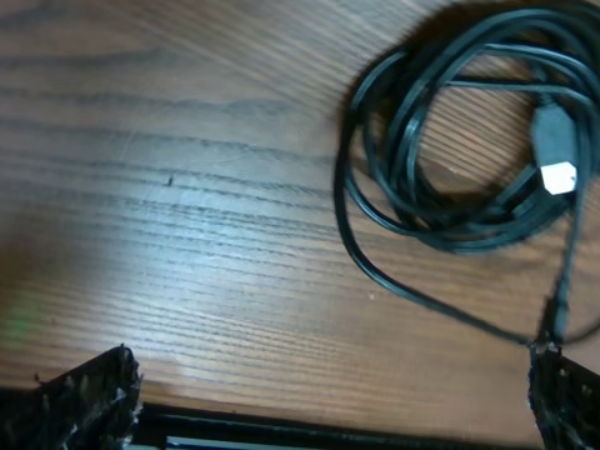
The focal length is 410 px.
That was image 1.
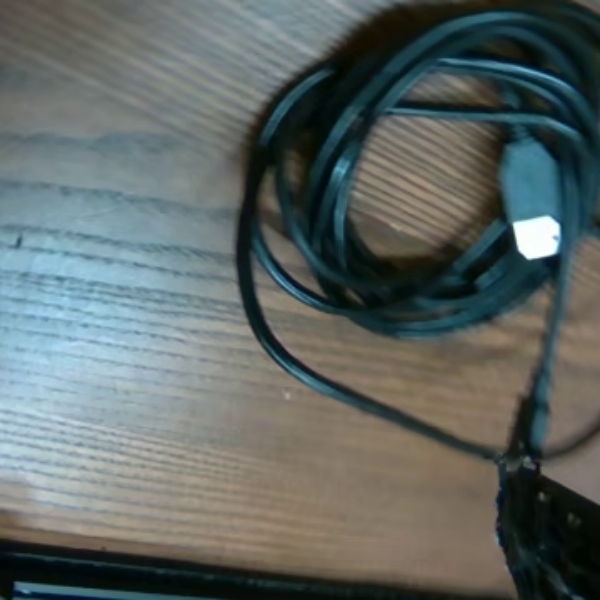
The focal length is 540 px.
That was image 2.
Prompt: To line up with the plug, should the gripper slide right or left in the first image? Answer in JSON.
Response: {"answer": "right"}

